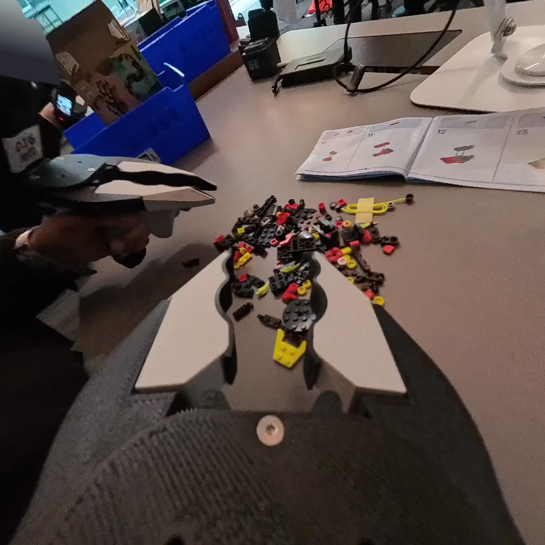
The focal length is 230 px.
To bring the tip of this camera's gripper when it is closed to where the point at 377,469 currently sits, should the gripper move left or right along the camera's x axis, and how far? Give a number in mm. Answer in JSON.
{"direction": "right", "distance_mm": 20}

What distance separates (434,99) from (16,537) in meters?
0.431

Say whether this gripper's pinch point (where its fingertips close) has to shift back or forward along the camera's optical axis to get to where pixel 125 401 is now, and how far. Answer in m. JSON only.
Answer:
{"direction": "back", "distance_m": 0.094}

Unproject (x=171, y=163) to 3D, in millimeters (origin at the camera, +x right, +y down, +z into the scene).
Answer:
(-208, -226, 473)

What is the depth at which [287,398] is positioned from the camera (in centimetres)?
17.3

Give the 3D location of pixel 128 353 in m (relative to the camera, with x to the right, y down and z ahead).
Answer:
(-0.045, 0.025, 0.071)

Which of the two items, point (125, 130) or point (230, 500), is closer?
point (230, 500)

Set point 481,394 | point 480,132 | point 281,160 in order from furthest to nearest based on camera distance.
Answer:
1. point 281,160
2. point 480,132
3. point 481,394

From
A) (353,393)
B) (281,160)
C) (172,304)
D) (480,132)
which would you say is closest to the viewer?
(353,393)

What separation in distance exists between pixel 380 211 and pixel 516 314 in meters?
0.128

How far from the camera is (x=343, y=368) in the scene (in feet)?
0.219

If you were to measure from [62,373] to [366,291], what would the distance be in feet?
1.018

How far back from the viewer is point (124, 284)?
0.319 metres

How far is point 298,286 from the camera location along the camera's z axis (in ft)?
0.712

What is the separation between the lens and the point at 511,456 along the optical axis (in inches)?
4.74

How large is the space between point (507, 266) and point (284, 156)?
28.8 centimetres

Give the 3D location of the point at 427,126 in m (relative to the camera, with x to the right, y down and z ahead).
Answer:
(0.177, -0.167, 0.262)

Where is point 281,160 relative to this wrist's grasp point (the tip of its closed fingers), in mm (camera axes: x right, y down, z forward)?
(13, -152, 188)

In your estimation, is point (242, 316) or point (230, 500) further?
point (242, 316)

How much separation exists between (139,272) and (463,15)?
2.102ft

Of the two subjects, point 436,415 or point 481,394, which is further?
point 481,394

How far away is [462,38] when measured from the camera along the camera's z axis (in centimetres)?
33.3

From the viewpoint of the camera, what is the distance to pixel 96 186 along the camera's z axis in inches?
8.35

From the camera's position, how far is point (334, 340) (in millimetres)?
75

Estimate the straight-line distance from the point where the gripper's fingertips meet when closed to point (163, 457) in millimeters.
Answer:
121

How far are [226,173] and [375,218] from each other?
0.844ft

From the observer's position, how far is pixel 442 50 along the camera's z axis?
1.104ft
